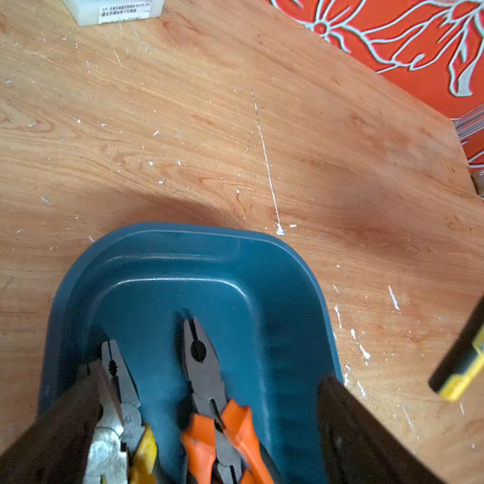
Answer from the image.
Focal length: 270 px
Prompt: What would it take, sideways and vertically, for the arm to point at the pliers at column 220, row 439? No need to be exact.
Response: right 1 centimetre, down 9 centimetres

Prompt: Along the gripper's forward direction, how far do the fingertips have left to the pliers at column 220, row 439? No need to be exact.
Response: about 3 centimetres

